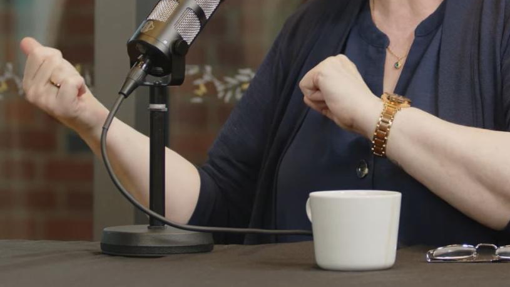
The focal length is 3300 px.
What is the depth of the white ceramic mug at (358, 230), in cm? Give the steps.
Opposite edges: (305, 208), (400, 208)
Actual size ~ 10.3 cm
Size in the image = 400 - 305 = 95 px
Depth = focal length * actual size / size in the image = 3300 * 10.3 / 95 = 357.8 cm
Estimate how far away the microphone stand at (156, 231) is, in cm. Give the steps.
Opposite edges: (149, 87), (198, 253)
Actual size ~ 19.4 cm
Size in the image = sqrt((198 - 149)**2 + (253 - 87)**2) = 173 px
Depth = focal length * actual size / size in the image = 3300 * 19.4 / 173 = 370.1 cm
